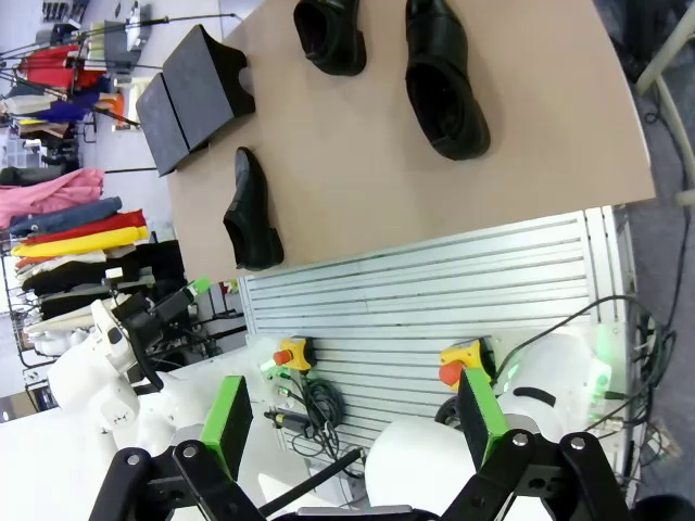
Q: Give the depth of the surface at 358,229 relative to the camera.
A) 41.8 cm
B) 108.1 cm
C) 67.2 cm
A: C) 67.2 cm
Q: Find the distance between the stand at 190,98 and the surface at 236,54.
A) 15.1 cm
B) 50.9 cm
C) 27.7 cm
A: A) 15.1 cm
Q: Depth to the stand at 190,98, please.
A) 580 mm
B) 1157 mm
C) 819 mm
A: C) 819 mm
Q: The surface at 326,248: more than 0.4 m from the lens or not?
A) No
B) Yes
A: B) Yes
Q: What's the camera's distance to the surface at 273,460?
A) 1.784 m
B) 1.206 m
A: B) 1.206 m
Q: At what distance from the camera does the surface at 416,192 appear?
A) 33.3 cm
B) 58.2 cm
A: B) 58.2 cm
